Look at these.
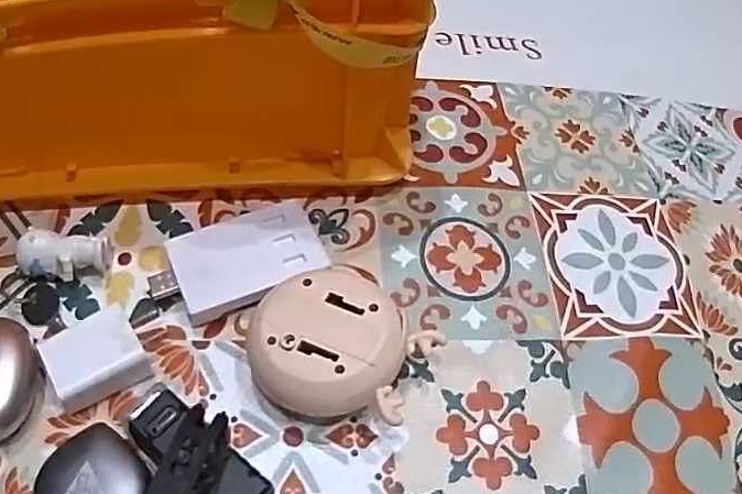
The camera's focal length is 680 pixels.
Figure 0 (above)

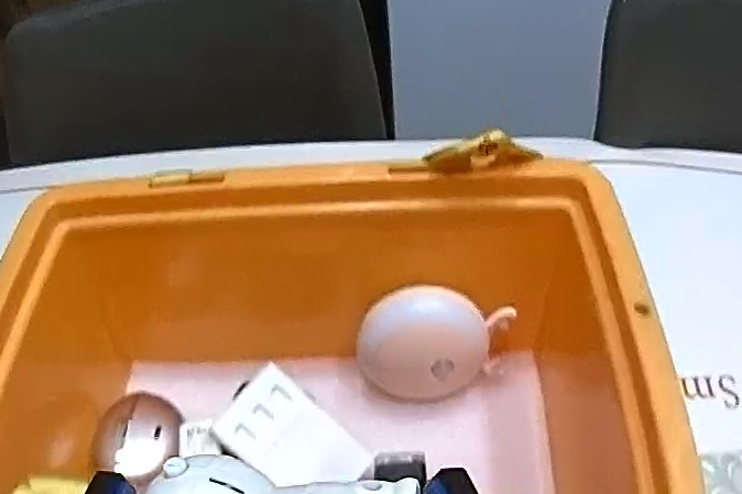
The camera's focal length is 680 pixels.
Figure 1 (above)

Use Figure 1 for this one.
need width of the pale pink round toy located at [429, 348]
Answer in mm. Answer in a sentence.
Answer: The real width of the pale pink round toy located at [429, 348] is roughly 73 millimeters.
